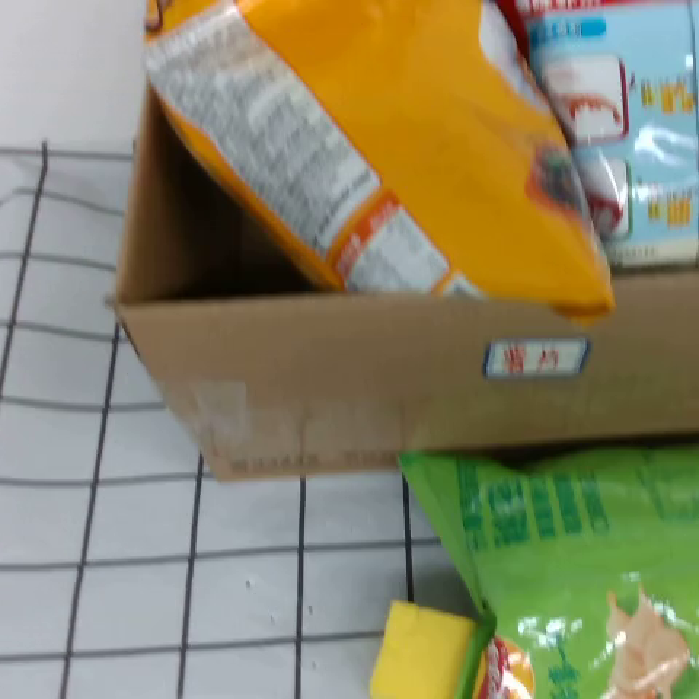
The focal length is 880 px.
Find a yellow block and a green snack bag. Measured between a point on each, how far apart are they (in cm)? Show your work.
Yellow block: pixel (423, 651), depth ≈ 34.1 cm
Green snack bag: pixel (589, 554), depth ≈ 33.6 cm
Difference across the image ≈ 7.4 cm
Depth difference = 34.1 - 33.6 = 0.5 cm
Total distance = sqrt(difference across the image^2 + depth difference^2) = sqrt(7.4^2 + 0.5^2) = 7.4 cm
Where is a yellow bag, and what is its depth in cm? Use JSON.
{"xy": [385, 131], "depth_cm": 28.7}
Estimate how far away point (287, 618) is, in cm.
38.3
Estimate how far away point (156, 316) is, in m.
0.28
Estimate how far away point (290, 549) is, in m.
0.40
